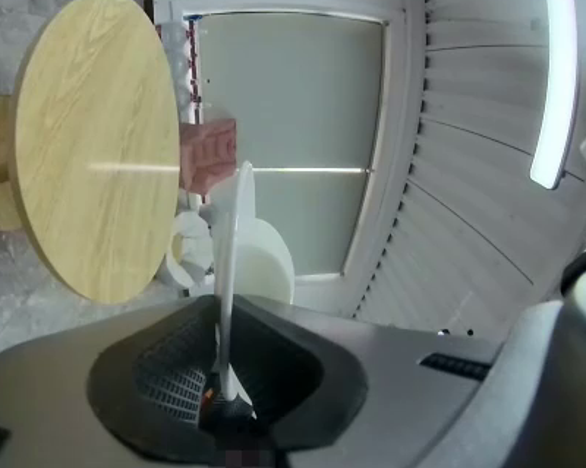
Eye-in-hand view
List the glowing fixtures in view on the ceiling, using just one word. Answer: Light
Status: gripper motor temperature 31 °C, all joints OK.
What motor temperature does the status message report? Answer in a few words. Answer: 31 °C
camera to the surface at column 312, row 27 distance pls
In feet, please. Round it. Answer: 6
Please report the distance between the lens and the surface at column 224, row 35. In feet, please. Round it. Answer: 5
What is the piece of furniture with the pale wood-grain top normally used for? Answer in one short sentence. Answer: It is used for putting things on, such as food or work items.
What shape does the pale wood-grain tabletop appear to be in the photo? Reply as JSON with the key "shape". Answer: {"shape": "oval"}
